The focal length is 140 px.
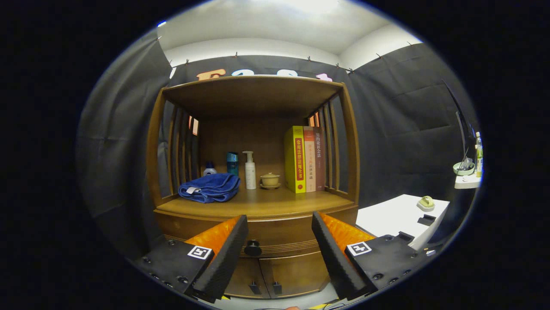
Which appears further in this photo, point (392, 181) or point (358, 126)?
point (358, 126)

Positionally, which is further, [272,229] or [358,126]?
[358,126]

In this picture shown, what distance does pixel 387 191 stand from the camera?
1016mm

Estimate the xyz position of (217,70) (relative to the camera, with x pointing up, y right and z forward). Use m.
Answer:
(1.128, -0.669, 1.117)

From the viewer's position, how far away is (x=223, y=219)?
1.004 ft

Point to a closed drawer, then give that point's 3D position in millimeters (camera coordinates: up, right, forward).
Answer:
(275, 237), at (-224, -8, 312)

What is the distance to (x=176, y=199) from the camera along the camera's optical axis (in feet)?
1.30

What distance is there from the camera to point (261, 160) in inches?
28.65

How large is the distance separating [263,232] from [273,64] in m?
1.75

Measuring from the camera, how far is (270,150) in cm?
73.6

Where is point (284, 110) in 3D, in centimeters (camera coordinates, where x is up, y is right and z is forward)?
(27.4, 2.5, 63.3)

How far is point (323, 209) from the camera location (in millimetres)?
346

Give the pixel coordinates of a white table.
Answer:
(401, 217)

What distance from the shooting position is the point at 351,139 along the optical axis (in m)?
0.37

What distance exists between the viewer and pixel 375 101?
1.14 metres

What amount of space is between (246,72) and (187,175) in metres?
1.31

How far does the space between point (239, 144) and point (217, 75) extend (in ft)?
3.60

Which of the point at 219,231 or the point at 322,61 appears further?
the point at 322,61

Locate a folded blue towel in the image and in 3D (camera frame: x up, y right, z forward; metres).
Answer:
[210,187], at (-0.102, -0.226, 0.421)

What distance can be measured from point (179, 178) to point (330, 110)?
659 millimetres

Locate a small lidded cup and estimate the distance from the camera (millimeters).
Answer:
(269, 179), 643 millimeters
